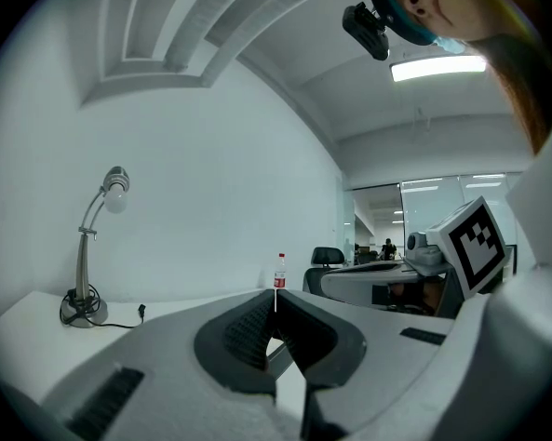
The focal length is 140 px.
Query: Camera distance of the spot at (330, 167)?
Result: 1.836 m.
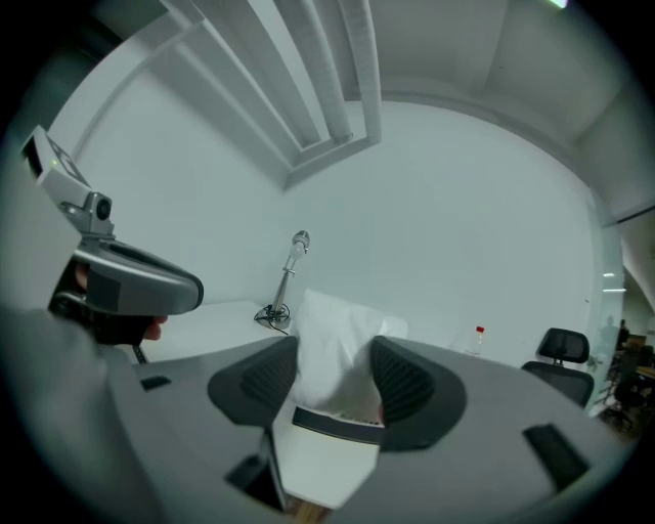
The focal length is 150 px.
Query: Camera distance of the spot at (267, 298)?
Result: 0.844 m.
